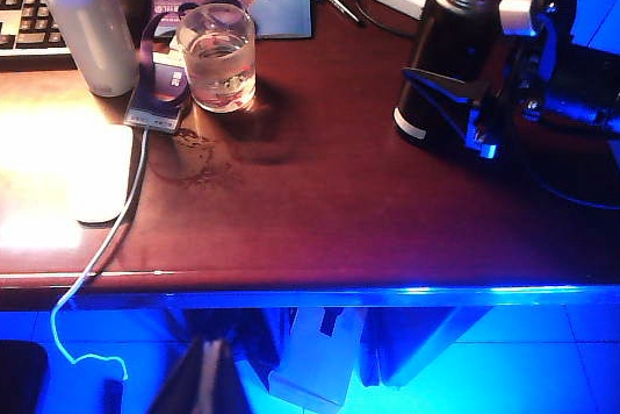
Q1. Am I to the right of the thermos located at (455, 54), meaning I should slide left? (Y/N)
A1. N

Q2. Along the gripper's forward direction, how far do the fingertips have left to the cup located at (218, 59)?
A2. Something like 0.414 meters.

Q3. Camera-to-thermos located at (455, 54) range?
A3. Roughly 0.436 meters.

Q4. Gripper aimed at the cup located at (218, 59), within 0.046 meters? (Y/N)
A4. N

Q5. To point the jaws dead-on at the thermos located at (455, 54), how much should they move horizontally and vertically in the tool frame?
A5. The gripper should go 0.165 meters to the right and 0.073 meters down.

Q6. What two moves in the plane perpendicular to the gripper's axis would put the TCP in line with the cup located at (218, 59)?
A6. The in-plane displacement from the gripper axis to the cup located at (218, 59) amounts to 0.036 meters to the left and 0.102 meters down.

